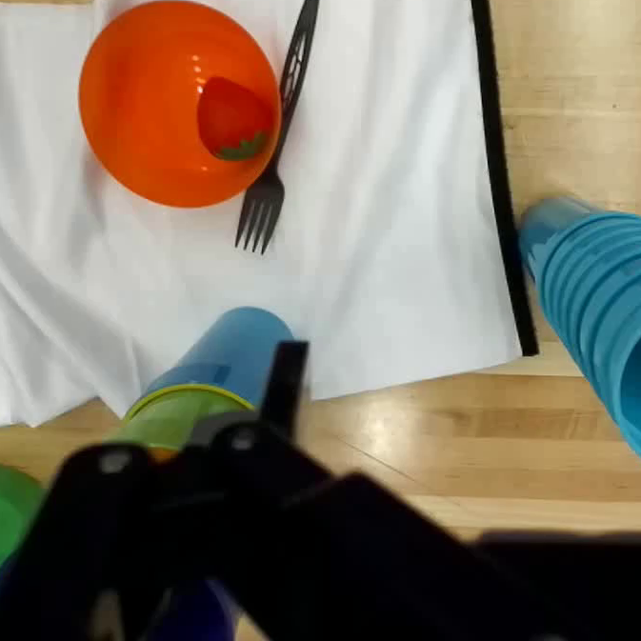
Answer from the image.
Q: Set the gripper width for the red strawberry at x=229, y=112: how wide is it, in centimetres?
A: Maybe 4.5 cm.
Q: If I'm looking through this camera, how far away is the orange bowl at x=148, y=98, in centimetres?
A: 44.0 cm from the camera.
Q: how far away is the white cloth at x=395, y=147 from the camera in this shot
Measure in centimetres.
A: That's 45.4 cm.
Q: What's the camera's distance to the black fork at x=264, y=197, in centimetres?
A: I'd say 46.5 cm.
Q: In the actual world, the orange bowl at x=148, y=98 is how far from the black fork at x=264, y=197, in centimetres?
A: About 9.4 cm, straight-line.
